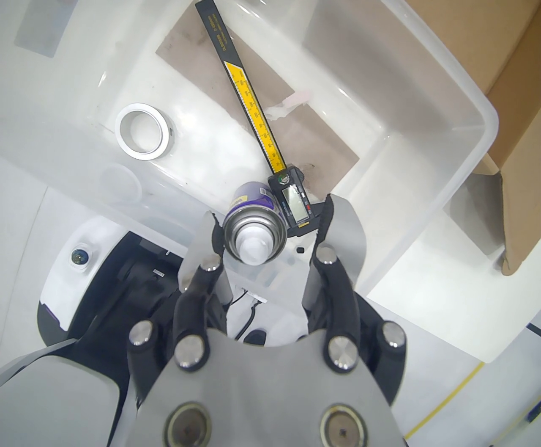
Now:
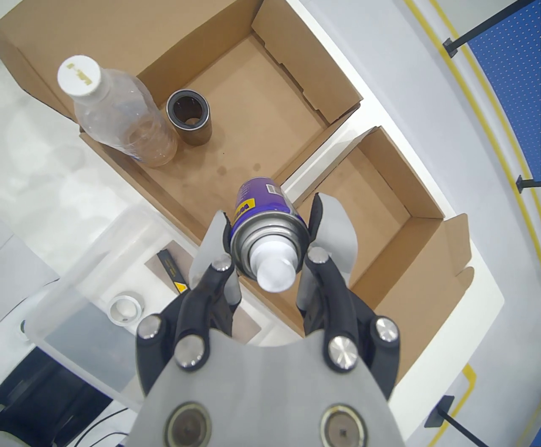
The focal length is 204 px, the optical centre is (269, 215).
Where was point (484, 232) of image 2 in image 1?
out of view
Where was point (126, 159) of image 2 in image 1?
out of view
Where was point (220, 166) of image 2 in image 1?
out of view
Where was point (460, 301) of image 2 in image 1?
out of view
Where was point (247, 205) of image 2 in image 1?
moved
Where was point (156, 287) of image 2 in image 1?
[183, 97]
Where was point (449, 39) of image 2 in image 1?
out of view
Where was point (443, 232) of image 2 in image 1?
out of view
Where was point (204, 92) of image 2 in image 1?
out of view
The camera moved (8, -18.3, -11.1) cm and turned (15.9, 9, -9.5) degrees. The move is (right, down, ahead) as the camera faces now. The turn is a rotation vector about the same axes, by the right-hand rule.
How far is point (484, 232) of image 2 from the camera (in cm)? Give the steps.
Match in image 1: out of view, so can't triangulate
Depth: about 163.4 cm
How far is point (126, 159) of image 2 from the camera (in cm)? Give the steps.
Match in image 1: out of view, so can't triangulate
Depth: about 27.9 cm
